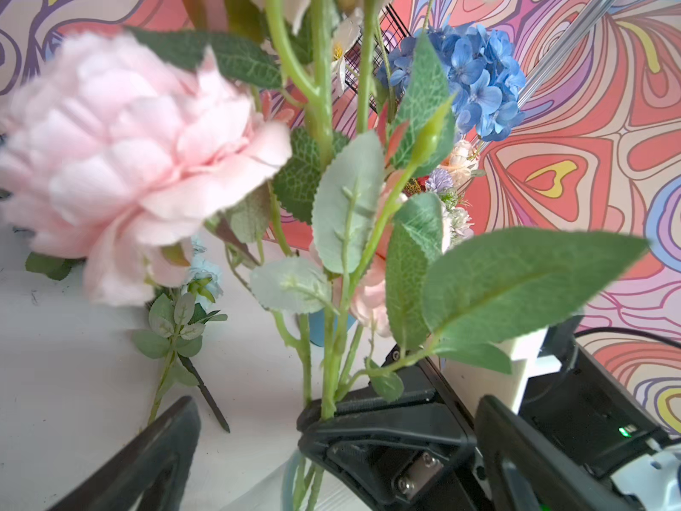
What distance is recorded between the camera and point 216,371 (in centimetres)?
38.6

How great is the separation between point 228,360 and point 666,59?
1.06 m

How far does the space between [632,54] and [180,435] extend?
1066 millimetres

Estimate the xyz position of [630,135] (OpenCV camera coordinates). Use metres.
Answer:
(0.662, -0.256, 0.653)

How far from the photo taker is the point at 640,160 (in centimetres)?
63.3

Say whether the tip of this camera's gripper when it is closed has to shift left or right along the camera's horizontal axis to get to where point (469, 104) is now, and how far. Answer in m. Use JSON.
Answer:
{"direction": "right", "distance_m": 0.144}

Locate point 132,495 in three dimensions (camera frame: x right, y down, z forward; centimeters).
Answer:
(-4.9, 5.2, 6.7)

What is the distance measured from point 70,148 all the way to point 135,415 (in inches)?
13.42

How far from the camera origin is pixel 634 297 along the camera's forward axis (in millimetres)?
604

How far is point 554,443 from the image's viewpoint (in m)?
0.17

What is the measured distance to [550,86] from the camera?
78.0 cm

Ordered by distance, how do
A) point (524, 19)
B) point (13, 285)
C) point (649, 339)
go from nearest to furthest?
point (13, 285) < point (649, 339) < point (524, 19)

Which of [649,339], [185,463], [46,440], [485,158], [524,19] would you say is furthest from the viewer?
[485,158]

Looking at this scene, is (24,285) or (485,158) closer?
(24,285)

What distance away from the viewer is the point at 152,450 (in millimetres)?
72

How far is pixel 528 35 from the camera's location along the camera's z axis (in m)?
0.73

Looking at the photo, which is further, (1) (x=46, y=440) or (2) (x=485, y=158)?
(2) (x=485, y=158)

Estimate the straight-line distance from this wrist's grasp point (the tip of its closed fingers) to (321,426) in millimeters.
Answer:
48

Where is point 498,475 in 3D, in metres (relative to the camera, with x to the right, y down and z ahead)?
(0.046, 0.059, 0.084)

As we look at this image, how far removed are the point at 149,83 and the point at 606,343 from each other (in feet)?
2.81

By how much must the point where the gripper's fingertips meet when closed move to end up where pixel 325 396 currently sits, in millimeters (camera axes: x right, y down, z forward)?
(-5, 12, 39)

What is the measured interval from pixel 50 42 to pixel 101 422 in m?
0.45

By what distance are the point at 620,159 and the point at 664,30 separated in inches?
11.18

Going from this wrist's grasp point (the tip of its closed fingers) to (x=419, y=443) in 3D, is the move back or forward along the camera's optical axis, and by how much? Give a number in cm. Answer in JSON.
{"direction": "forward", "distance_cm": 4.8}

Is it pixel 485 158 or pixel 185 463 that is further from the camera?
pixel 485 158

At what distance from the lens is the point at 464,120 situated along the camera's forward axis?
316 millimetres

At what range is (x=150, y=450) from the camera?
0.07 m
